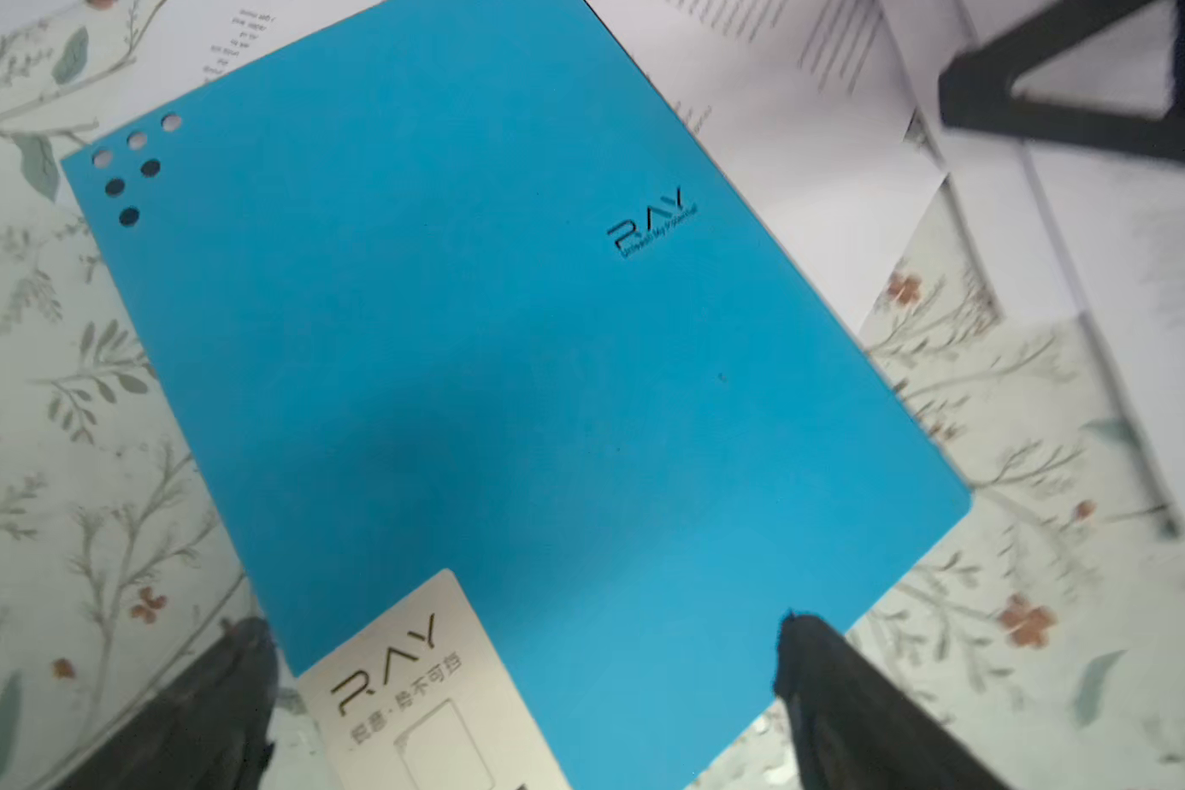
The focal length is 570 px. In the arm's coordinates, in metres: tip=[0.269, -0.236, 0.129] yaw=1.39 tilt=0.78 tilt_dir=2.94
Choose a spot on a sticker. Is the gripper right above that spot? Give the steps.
Sticker: pixel (441, 710)
Where the gripper would land: (525, 583)
Gap right in the image ≈ -0.028 m
Gap up in the image ≈ -0.036 m
Image right, in the arm's axes = (cos(yaw), sin(yaw)) = (cos(1.39), sin(1.39)) = (0.180, 0.984)
Image up, in the arm's axes = (-sin(yaw), cos(yaw)) = (-0.984, 0.180)
Move = gap right × image right + gap up × image up = -0.028 × (0.180, 0.984) + (-0.036) × (-0.984, 0.180) = (0.030, -0.034) m
Goal = tip + move = (0.269, -0.236) + (0.030, -0.034) = (0.299, -0.270) m
Distance to move = √(0.030² + (-0.034)²) = 0.045 m
Lined up (within 0.02 m)? 0.045 ≥ 0.02, so no
